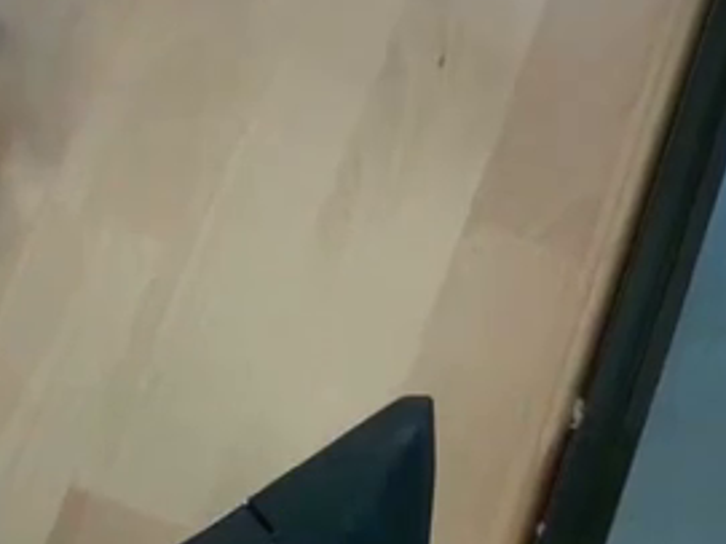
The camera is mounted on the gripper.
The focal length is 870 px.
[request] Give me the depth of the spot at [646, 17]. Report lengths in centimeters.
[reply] 29.4 centimeters
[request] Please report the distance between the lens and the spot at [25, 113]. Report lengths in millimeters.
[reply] 332 millimeters
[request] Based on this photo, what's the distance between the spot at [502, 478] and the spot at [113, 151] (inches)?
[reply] 6.9 inches
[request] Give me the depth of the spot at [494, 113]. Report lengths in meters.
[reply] 0.298 meters
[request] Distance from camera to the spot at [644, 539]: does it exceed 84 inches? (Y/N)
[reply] N
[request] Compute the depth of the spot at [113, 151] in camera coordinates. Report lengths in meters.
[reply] 0.322 meters
